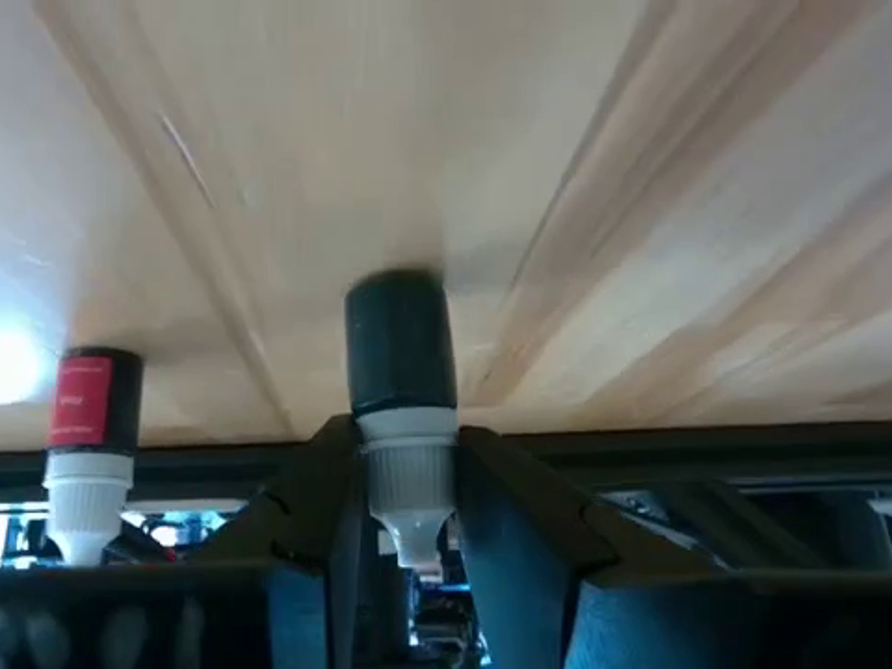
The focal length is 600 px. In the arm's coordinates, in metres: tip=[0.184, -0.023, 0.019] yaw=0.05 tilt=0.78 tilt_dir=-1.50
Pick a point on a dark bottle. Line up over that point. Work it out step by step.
Dark bottle: at (400, 348)
Going straight down, the gripper lands at: (413, 445)
Gap right in the image ≈ -0.003 m
Gap up in the image ≈ 0.014 m
Image right, in the arm's axes = (cos(yaw), sin(yaw)) = (cos(0.05), sin(0.05)) = (0.999, 0.050)
Image up, in the arm's axes = (-sin(yaw), cos(yaw)) = (-0.050, 0.999)
Move = gap right × image right + gap up × image up = -0.003 × (0.999, 0.050) + 0.014 × (-0.050, 0.999) = (-0.004, 0.014) m
Target = tip + move = (0.184, -0.023) + (-0.004, 0.014) = (0.180, -0.009) m
Distance to move = √((-0.004)² + 0.014²) = 0.015 m
Lined up to begin with (within 0.02 m)? 0.015 < 0.02, so yes
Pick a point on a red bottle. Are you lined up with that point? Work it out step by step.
Red bottle: at (95, 398)
Going straight down, the gripper lands at: (413, 445)
Gap right in the image ≈ -0.068 m
Gap up in the image ≈ -0.017 m, ignoring height (the point only appears above the landing spot because of the viewpoint)
Image right, in the arm's axes = (cos(yaw), sin(yaw)) = (cos(0.05), sin(0.05)) = (0.999, 0.050)
Image up, in the arm's axes = (-sin(yaw), cos(yaw)) = (-0.050, 0.999)
Move = gap right × image right + gap up × image up = -0.068 × (0.999, 0.050) + (-0.017) × (-0.050, 0.999) = (-0.067, -0.020) m
Target = tip + move = (0.184, -0.023) + (-0.067, -0.020) = (0.117, -0.043) m
Distance to move = √((-0.067)² + (-0.020)²) = 0.070 m
Lined up (within 0.02 m)? 0.070 ≥ 0.02, so no
